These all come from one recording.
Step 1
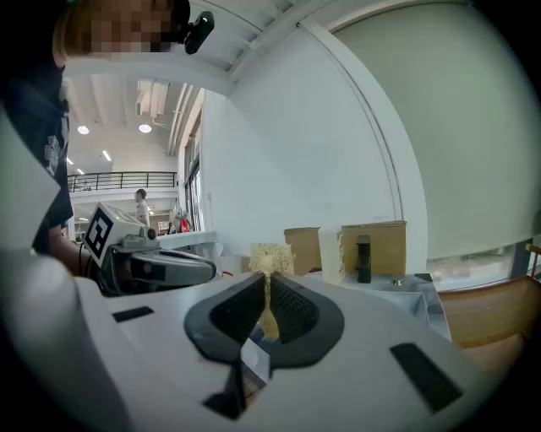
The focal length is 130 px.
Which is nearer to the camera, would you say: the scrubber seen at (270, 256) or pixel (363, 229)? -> The scrubber seen at (270, 256)
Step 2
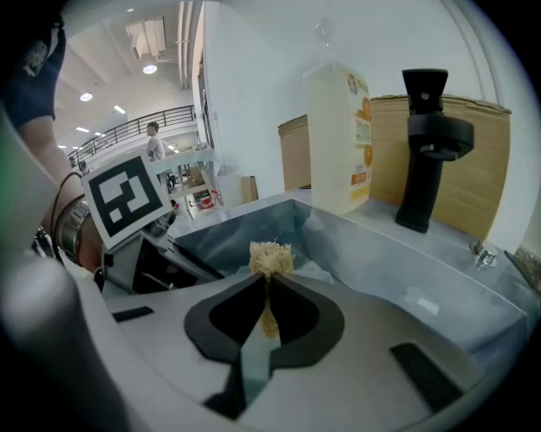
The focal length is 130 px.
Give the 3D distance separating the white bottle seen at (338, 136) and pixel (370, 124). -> 0.072 m
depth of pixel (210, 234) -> 0.201 m
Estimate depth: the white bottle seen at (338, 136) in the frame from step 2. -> 0.136 m
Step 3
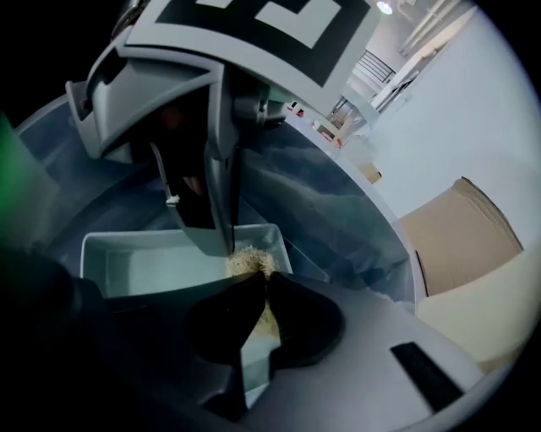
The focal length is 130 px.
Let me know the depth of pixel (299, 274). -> 0.179 m
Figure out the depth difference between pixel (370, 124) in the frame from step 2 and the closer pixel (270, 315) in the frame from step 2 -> 0.032 m
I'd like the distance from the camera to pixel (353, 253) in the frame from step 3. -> 0.144 m
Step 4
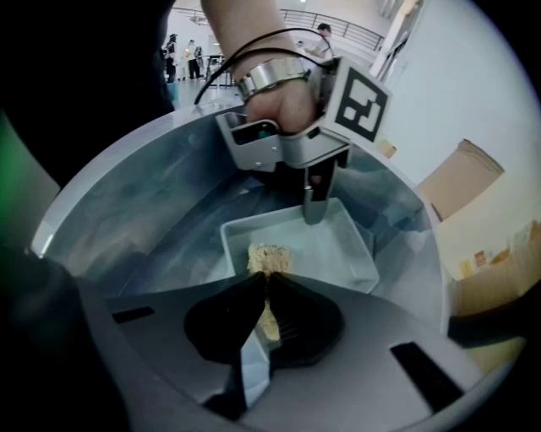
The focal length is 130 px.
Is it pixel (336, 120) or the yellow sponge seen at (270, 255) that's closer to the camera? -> Pixel (336, 120)
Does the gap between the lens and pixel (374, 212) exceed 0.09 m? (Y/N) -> Y
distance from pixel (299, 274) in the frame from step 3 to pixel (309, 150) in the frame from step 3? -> 0.169 m
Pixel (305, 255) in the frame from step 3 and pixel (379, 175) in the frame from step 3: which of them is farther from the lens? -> Pixel (379, 175) in the frame from step 3
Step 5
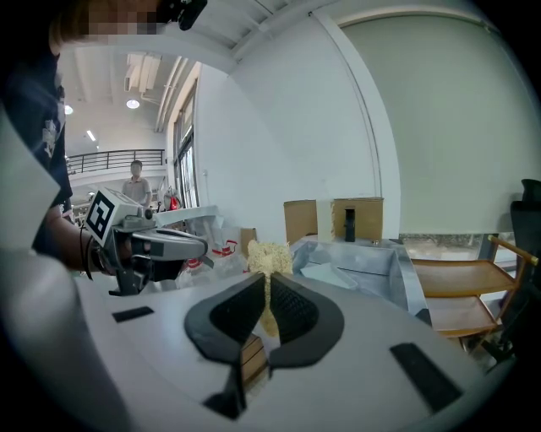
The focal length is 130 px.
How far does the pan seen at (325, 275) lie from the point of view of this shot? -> 0.523 m
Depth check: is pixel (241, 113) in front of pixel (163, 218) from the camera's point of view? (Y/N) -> N
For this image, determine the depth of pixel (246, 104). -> 1.023 m
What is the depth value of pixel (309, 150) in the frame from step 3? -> 0.102 m
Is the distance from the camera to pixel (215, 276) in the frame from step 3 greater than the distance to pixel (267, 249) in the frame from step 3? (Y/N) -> N
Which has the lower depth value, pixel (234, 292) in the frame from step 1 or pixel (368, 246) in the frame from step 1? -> Pixel (234, 292) in the frame from step 1
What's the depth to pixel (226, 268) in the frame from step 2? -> 0.238 m
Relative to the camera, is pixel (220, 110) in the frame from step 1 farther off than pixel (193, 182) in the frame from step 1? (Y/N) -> N
